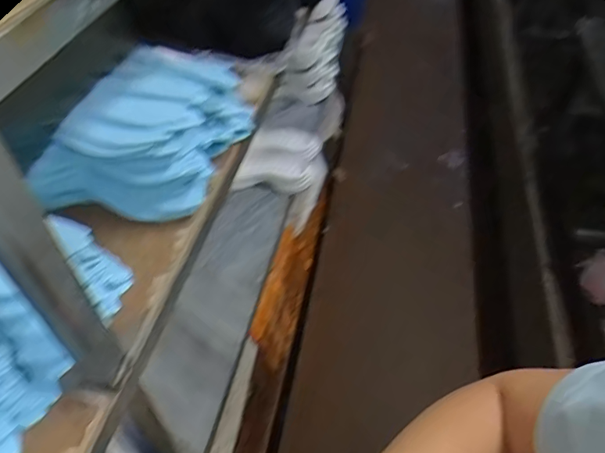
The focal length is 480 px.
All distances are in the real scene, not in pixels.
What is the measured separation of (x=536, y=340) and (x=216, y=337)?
978 mm

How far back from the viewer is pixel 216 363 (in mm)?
910

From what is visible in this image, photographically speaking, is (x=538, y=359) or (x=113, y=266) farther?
(x=538, y=359)

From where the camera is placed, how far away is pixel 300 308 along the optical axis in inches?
70.06

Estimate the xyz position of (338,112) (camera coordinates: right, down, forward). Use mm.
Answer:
(177, -553, 2333)

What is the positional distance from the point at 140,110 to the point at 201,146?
0.256 feet

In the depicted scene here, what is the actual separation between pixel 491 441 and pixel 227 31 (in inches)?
34.57

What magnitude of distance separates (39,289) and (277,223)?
86.2 cm

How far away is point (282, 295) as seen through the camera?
165.1 cm

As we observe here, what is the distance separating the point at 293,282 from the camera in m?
1.71

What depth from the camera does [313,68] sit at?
4.796 feet

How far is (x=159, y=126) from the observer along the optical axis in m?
0.51

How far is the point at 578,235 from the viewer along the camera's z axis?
0.84m

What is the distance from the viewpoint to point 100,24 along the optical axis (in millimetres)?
833

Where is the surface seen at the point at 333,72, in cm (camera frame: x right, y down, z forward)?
(10.4, -51.8, 160.9)

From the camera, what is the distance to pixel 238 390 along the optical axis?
4.224ft

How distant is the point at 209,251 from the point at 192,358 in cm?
21.1

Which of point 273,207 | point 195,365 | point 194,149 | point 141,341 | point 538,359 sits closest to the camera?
point 141,341

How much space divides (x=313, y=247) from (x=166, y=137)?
147.0 centimetres

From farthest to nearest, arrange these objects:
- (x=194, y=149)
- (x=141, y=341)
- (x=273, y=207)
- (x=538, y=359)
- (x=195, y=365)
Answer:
(x=538, y=359) > (x=273, y=207) > (x=195, y=365) > (x=194, y=149) > (x=141, y=341)

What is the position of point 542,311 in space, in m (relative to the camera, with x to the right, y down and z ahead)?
(0.682, 0.241, 1.361)

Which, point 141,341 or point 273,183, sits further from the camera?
point 273,183

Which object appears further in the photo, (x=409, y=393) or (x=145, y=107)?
(x=409, y=393)
